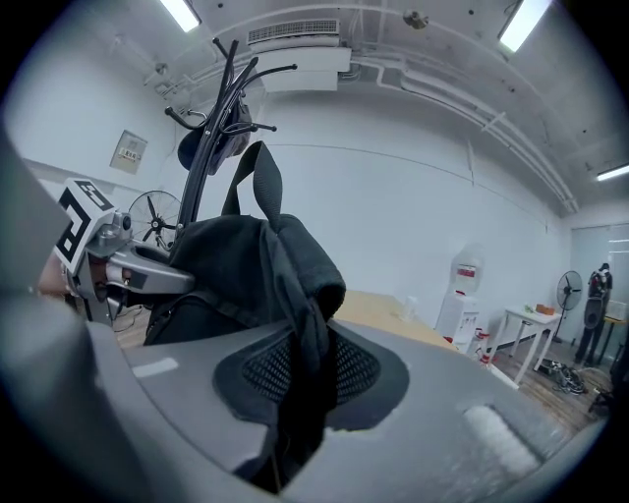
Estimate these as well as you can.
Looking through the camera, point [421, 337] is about two feet away.
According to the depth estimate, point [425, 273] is four feet from the camera.
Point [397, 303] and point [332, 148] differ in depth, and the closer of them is point [397, 303].
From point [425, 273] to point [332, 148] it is five feet.
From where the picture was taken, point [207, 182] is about five feet away.
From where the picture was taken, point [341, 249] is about four feet away.
